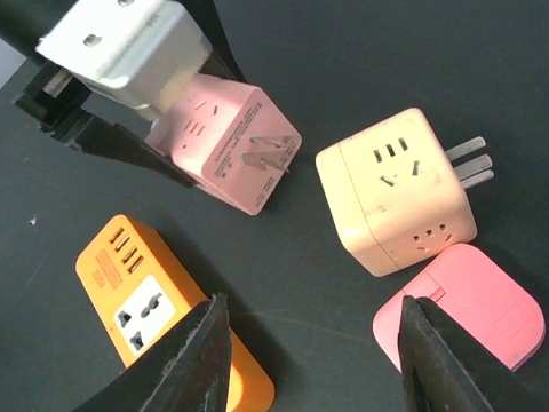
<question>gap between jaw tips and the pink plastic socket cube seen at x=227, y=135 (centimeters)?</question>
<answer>15.7 cm</answer>
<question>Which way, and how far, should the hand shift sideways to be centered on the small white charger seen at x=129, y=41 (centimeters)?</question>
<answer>7.5 cm left</answer>
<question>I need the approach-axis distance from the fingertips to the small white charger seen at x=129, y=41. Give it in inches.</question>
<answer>4.4 in</answer>
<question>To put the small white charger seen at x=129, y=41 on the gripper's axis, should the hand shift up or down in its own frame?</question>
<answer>up</answer>
